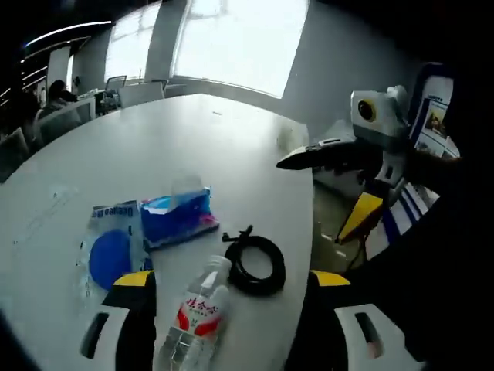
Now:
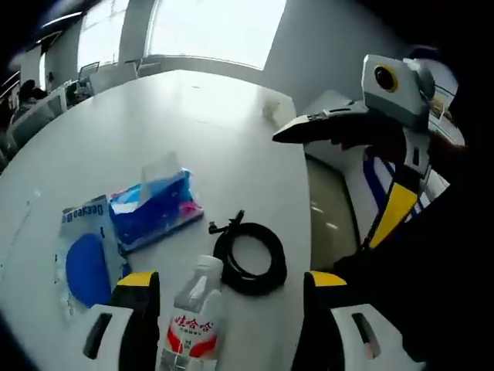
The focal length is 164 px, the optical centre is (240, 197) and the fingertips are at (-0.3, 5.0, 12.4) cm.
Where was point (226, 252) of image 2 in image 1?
[235, 260]
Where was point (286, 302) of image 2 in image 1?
[284, 305]
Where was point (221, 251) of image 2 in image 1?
[231, 256]
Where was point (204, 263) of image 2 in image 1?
[217, 262]
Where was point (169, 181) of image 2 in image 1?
[192, 195]
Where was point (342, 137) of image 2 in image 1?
[334, 164]
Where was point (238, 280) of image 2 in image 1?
[244, 282]
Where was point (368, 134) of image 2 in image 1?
[356, 162]
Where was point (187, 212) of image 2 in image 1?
[206, 223]
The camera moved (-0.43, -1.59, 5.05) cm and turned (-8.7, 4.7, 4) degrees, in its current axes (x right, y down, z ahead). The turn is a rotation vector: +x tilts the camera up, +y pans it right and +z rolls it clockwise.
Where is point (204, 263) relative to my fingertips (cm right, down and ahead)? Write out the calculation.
Match in image 1: (217, 262)
Lens distortion: small
Without the rotation = (217, 262) rotated by (8.7, -4.7, -4) degrees = (208, 237)
Parallax in y = 237 - 263 = -26 px
Pixels from centre = 237 - 197 = 40 px
Depth = (focal length · move down - pixels from centre · move ahead) / parallax = (164 · (-1.59) - 40 · 5.05) / (-26) = (-260.76 - 202) / (-26) = -462.76 / (-26) = 17.8 cm
Right of the camera ≈ -4.2 cm
Down from the camera ≈ 7.8 cm
From the fingertips = (right, down, depth) - fingertips = (-4.2, 7.8, 17.8) - (-0.3, 5.0, 12.4) = (-3.9, 2.8, 5.4) cm
Is that point where the fingertips would close? no
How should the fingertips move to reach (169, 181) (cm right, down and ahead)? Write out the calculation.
Match in image 1: (192, 195)
Lens distortion: small
Without the rotation = (192, 195) rotated by (8.7, -4.7, -4) degrees = (175, 173)
Parallax in y = 173 - 181 = -8 px, too small to triangulate
Depth by eye ≈ 22.1 cm
Right of the camera ≈ -10.2 cm
Down from the camera ≈ -2.3 cm
From the fingertips = (right, down, depth) - fingertips = (-10.2, -2.3, 22.1) - (-0.3, 5.0, 12.4) = (-9.9, -7.3, 9.7) cm
Is that point where the fingertips would close? no
